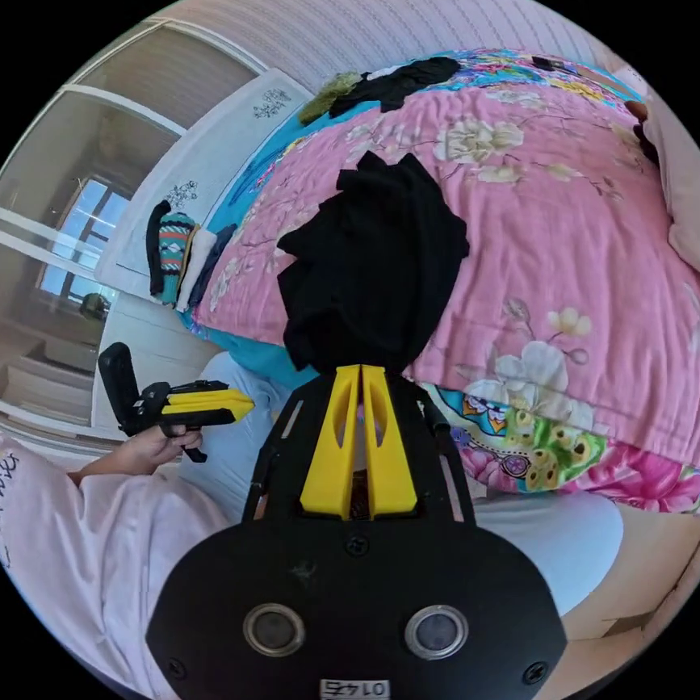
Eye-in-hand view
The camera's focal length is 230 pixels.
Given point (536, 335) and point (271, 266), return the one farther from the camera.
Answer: point (271, 266)
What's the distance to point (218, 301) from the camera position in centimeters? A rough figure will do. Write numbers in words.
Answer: sixty-three centimetres
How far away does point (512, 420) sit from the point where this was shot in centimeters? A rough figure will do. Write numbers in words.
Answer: nineteen centimetres
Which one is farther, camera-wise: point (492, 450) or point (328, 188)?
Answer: point (328, 188)
